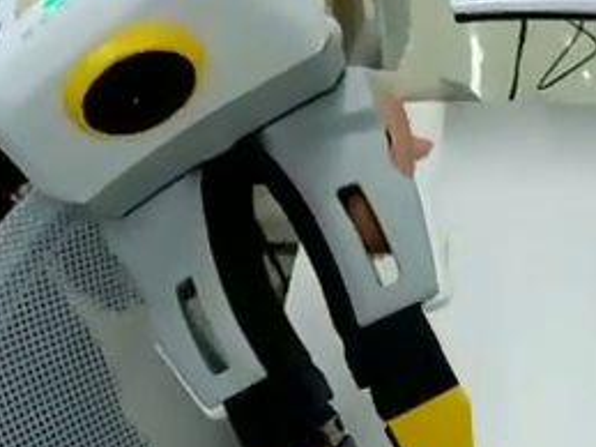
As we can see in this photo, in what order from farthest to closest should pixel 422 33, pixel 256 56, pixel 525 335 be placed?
pixel 422 33, pixel 525 335, pixel 256 56

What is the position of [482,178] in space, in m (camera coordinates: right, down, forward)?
(0.146, -0.040, 0.376)

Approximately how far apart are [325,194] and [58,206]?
0.576ft

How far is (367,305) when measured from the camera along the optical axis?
4.51 inches

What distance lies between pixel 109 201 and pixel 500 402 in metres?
0.229

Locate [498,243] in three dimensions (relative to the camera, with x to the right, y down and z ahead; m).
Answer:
(0.140, 0.011, 0.324)

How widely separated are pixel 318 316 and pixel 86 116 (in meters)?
0.256

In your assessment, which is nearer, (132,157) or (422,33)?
(132,157)

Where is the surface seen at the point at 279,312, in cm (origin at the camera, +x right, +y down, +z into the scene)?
(-0.5, 2.5, 13.7)

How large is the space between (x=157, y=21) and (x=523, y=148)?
0.384m

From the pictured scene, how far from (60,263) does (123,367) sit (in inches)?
2.54

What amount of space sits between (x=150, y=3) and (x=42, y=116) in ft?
0.097

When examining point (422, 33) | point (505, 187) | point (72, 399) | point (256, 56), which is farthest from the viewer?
point (422, 33)

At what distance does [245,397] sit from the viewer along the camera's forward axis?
119 mm

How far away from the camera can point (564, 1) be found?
0.303 m

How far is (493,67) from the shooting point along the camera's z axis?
1999 mm

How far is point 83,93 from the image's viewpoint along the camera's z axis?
80mm

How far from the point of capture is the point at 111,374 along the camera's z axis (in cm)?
23.8

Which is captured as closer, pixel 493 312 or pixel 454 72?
pixel 493 312

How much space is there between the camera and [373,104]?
0.121 metres

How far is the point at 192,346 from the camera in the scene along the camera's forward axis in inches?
4.91

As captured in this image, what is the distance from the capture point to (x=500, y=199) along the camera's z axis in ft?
1.164

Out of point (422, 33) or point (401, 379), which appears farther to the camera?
point (422, 33)
